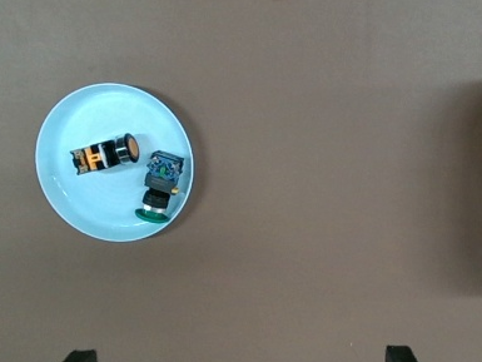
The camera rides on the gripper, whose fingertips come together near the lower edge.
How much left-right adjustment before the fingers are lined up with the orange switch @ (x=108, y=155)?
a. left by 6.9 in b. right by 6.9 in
a
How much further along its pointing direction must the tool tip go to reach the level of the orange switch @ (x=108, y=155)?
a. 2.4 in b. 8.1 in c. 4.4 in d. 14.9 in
d
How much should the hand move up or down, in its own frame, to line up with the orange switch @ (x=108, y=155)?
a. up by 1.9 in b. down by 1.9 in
a
